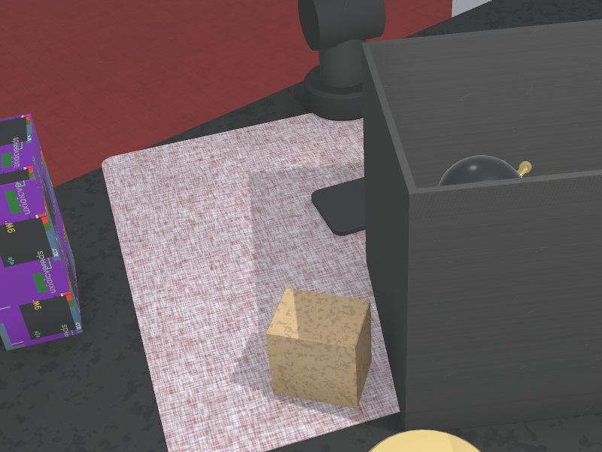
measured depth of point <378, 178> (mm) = 635
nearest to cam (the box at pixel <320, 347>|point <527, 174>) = box at pixel <320, 347>
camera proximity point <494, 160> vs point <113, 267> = point <494, 160>
